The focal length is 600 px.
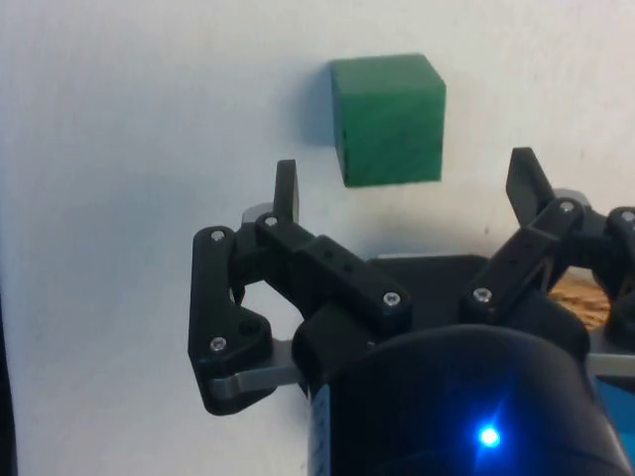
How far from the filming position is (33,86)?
316 millimetres

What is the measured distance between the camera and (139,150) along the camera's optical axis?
33.9cm

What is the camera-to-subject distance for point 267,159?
346 mm

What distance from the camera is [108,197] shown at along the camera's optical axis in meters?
0.35

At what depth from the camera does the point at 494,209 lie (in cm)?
37.4

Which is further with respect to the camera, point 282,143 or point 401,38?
point 282,143

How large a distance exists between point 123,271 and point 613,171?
0.31m

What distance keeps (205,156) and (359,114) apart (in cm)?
10.4

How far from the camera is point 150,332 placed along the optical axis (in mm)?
411

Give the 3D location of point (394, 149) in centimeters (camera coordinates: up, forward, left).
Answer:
(4.8, 29.2, -3.6)

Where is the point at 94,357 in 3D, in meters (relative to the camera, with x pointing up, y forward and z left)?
(-0.075, 0.419, 0.155)

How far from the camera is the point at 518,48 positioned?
32.0 centimetres

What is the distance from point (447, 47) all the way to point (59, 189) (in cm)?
23.0

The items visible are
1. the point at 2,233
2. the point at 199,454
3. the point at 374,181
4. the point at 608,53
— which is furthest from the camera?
the point at 199,454

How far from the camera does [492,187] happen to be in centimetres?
36.6

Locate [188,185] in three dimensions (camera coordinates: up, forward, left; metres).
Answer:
(0.037, 0.352, 0.077)

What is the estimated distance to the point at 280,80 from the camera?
322 mm

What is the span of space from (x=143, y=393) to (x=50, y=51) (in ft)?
0.80

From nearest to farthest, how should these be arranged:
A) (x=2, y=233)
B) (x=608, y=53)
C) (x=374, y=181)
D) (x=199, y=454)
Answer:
(x=374, y=181), (x=608, y=53), (x=2, y=233), (x=199, y=454)

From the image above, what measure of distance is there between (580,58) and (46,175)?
0.30 metres

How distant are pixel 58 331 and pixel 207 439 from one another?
0.14 metres

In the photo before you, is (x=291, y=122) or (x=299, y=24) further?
(x=291, y=122)

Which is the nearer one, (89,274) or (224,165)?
(224,165)
